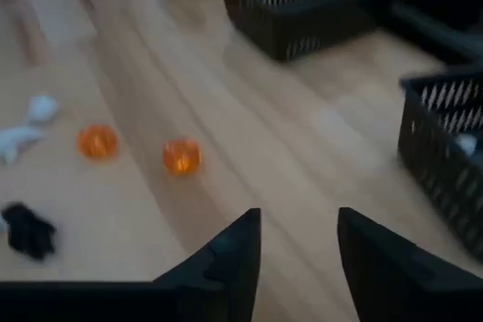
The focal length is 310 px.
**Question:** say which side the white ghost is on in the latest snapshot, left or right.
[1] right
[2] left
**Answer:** [2]

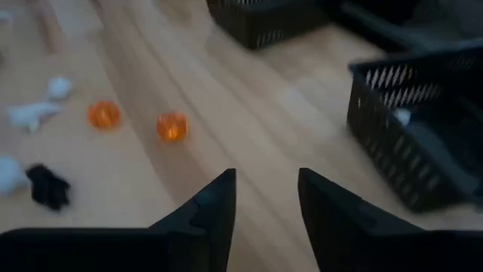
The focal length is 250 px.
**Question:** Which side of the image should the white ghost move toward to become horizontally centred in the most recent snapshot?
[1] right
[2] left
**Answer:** [1]

